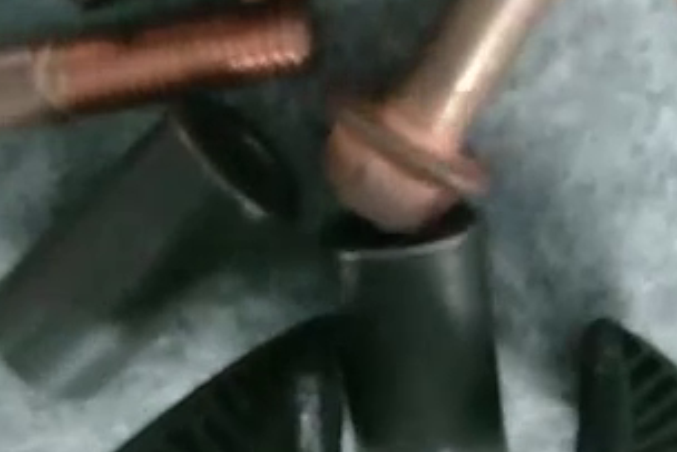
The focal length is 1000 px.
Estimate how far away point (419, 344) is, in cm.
10.3
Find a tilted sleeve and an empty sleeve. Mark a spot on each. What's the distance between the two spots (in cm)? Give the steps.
Tilted sleeve: at (119, 254), depth ~ 10.0 cm
Empty sleeve: at (419, 388), depth ~ 10.4 cm
Gap across the image ~ 3.3 cm
Depth gap = 10.4 - 10.0 = 0.4 cm
Straight-line distance = sqrt(gap across the image**2 + depth gap**2) = sqrt(3.3**2 + 0.4**2) = 3.3 cm
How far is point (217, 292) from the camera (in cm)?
11.3
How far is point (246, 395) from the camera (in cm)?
10.3
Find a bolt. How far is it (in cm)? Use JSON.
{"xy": [486, 54], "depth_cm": 9.7}
